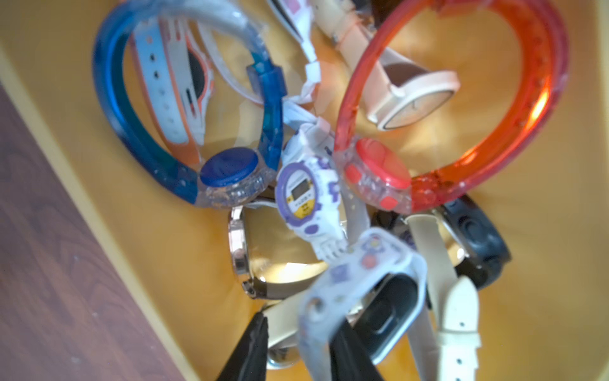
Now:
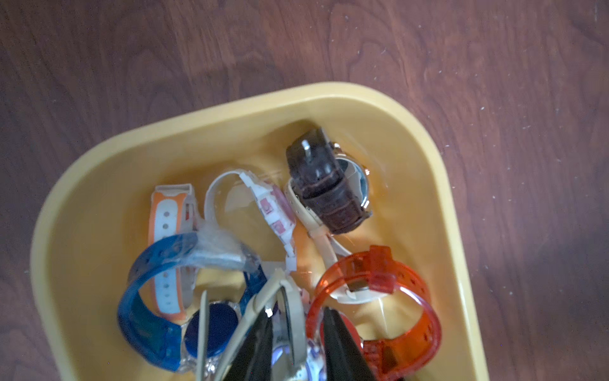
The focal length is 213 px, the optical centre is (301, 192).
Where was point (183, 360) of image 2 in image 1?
[200, 192]
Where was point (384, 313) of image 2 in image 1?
[438, 152]
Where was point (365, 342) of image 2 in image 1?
[415, 177]
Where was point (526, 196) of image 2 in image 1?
out of view
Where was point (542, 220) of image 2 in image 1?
out of view
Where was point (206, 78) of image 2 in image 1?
out of view
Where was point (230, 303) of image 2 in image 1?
[250, 148]
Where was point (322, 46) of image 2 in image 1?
out of view
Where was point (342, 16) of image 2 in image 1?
out of view
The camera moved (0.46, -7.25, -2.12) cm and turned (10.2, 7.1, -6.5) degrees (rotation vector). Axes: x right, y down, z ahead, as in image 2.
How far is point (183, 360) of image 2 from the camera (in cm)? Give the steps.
In image 1: (200, 192)
Lens distortion: small, but non-square pixels can throw off triangulation
Depth ≈ 11.2 cm
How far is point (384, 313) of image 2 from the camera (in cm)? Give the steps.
In image 1: (438, 152)
Lens distortion: small, but non-square pixels can throw off triangulation
Depth ≈ 15.5 cm
